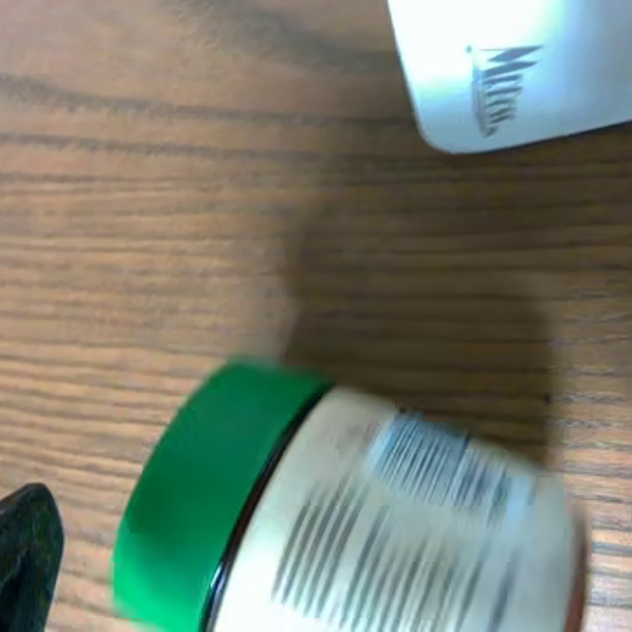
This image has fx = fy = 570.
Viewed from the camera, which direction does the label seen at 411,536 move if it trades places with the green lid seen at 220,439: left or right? Left
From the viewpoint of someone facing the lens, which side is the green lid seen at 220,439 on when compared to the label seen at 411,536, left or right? Right
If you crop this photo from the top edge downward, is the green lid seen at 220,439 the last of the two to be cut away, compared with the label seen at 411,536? No
